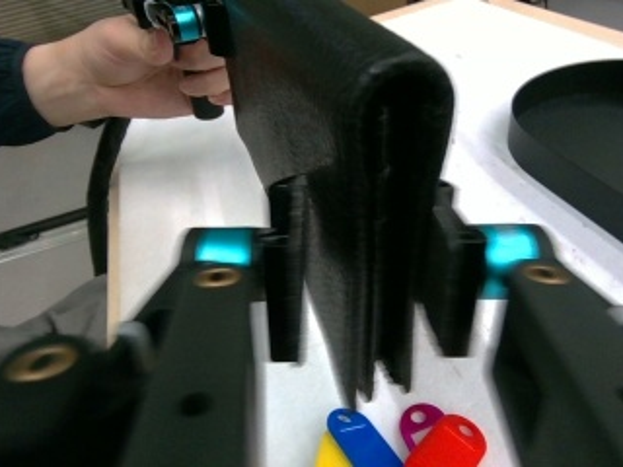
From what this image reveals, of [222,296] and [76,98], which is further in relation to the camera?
[76,98]

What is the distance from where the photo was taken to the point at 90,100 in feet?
1.059

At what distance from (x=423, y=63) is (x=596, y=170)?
0.280 metres

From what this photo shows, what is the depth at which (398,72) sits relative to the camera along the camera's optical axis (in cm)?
7.4

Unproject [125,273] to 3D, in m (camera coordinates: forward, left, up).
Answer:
(0.300, 0.131, -0.028)

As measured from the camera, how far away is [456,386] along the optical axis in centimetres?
19.9

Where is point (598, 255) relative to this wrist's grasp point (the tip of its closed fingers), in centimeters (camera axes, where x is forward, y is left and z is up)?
(12.6, -15.4, -0.7)

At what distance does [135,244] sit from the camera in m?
0.323

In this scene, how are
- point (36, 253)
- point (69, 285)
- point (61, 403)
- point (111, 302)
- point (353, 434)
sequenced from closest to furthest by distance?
point (61, 403) < point (353, 434) < point (111, 302) < point (69, 285) < point (36, 253)

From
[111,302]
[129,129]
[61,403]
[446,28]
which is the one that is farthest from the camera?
[446,28]

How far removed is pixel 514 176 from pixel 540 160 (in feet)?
0.074

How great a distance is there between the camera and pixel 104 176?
1.375ft

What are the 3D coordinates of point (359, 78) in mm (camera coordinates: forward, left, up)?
(76, -9, 28)

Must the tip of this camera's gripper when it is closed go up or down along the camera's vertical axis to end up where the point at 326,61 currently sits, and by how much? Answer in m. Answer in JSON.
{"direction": "up", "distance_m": 0.042}

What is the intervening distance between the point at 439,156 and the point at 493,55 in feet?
1.463

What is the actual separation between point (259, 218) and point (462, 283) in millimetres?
243

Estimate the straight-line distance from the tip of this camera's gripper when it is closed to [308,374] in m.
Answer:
0.126

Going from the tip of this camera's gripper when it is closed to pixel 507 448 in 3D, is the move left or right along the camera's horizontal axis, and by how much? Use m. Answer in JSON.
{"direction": "right", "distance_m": 0.071}

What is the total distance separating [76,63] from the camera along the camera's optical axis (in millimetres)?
302

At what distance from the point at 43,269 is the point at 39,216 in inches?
13.33

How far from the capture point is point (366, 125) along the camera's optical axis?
7.7cm

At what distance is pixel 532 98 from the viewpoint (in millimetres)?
345

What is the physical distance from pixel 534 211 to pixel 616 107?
154 millimetres

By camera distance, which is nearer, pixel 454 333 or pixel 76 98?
pixel 454 333

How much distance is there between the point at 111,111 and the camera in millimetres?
333

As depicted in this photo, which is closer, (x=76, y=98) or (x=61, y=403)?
(x=61, y=403)

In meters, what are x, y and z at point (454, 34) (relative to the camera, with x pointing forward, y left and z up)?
(0.515, -0.177, 0.246)
